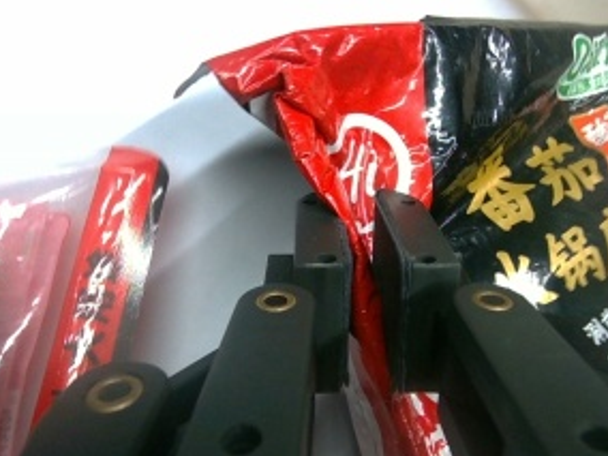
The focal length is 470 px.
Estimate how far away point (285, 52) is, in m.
0.09
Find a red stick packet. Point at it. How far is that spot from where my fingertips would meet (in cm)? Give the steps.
Where the fingertips would meet: at (367, 279), depth ≈ 11.2 cm
Red stick packet: at (101, 275), depth ≈ 9.8 cm
Forward = object depth - fingertip depth = 9.8 - 11.2 = -1.4 cm
Right of the fingertips ≈ -5.8 cm
Down from the fingertips ≈ -0.2 cm
Distance = √(forward² + right² + down²) = √((-1.4)² + (-5.8)² + (-0.2)²) = 6.0 cm
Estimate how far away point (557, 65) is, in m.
0.13
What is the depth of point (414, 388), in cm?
8.2
